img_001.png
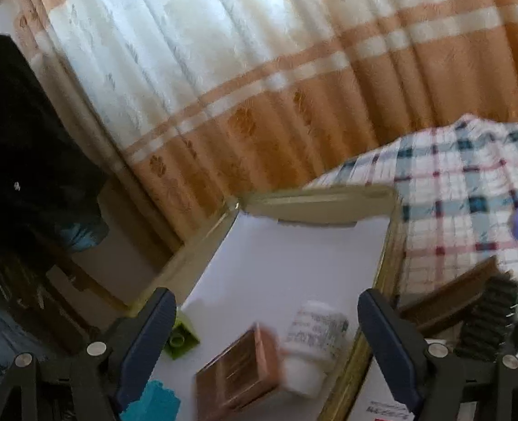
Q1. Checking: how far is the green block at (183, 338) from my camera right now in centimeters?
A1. It's 21cm away.

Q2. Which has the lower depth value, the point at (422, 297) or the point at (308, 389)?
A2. The point at (308, 389), I think.

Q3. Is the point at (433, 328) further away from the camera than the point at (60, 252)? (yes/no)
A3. no

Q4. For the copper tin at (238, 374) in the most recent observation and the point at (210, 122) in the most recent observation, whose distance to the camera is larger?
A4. The point at (210, 122) in the most recent observation is deeper.

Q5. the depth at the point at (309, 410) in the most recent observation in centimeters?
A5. The depth is 13cm.

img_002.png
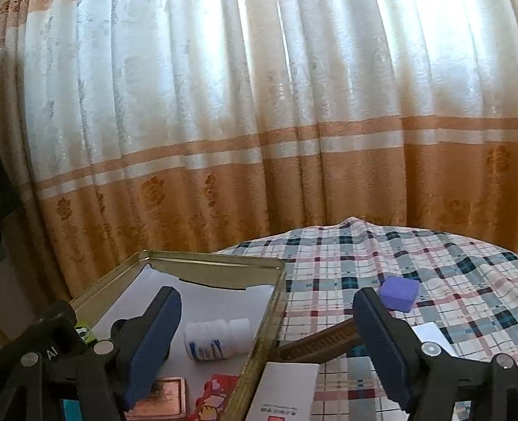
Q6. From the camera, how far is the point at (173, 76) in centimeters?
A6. Maybe 59cm.

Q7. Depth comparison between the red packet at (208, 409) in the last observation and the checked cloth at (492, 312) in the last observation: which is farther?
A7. The checked cloth is farther.

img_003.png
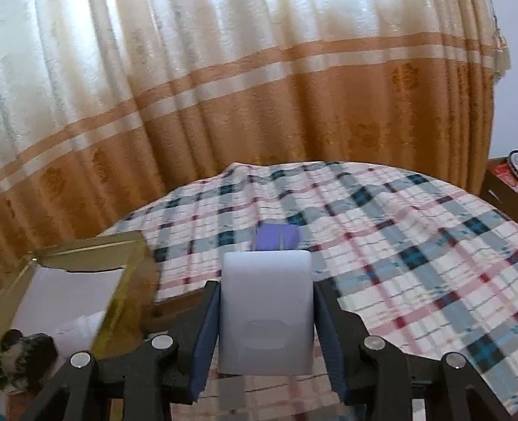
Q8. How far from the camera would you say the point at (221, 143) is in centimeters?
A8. Maybe 57cm.

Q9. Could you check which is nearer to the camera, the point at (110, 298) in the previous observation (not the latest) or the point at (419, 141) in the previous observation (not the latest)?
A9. That's the point at (110, 298) in the previous observation (not the latest).

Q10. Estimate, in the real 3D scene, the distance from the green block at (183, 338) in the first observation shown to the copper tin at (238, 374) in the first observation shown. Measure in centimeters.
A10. Close to 9cm.

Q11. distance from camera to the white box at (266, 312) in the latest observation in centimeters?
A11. 10cm from the camera.

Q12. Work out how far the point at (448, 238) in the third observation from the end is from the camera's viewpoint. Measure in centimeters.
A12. 20cm.

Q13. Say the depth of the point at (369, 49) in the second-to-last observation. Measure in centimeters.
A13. Roughly 48cm.

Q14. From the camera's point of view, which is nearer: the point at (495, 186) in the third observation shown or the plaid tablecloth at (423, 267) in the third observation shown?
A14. The closer one is the plaid tablecloth at (423, 267) in the third observation shown.

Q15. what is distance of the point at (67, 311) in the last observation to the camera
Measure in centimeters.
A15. The point at (67, 311) in the last observation sits about 24cm away.

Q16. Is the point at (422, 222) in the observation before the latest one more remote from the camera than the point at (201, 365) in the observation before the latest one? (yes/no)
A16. yes

